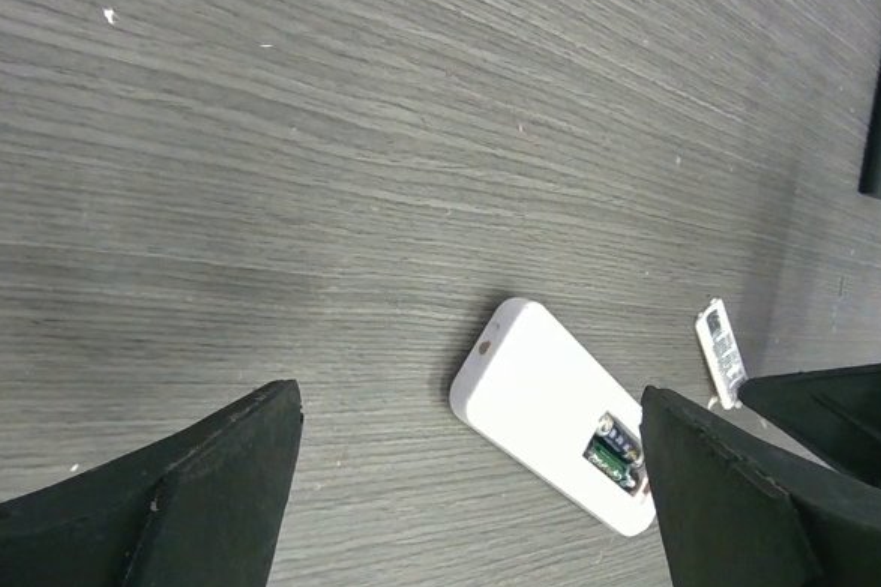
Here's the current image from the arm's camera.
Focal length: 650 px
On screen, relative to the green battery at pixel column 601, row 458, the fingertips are higher.
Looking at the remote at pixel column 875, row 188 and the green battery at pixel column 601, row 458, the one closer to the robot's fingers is the green battery.
